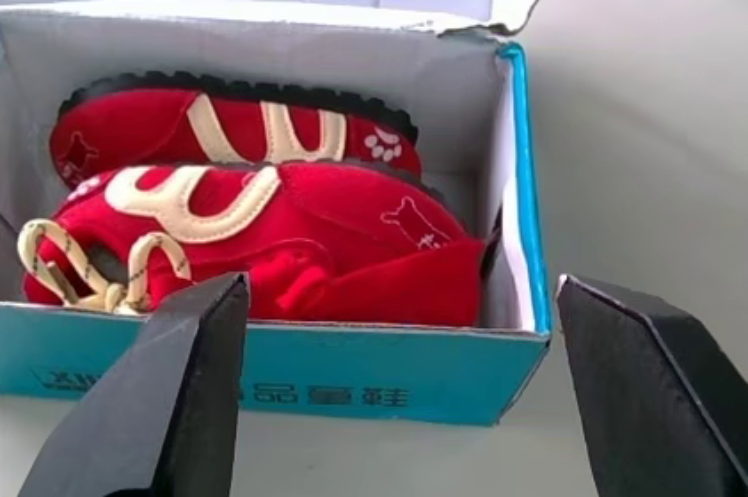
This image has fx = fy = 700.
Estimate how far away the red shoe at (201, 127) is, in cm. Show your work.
Physical size ≈ 14.1 cm
Opposite edges: (51, 132), (408, 121)
Apparent size = sqrt((408 - 51)^2 + (132 - 121)^2) = 357 px
Distance = focal length * physical size / apparent size = 700 * 14.1 / 357 = 27.6 cm
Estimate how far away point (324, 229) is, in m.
0.240
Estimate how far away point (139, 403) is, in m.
0.068
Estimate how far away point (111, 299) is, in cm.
23.2
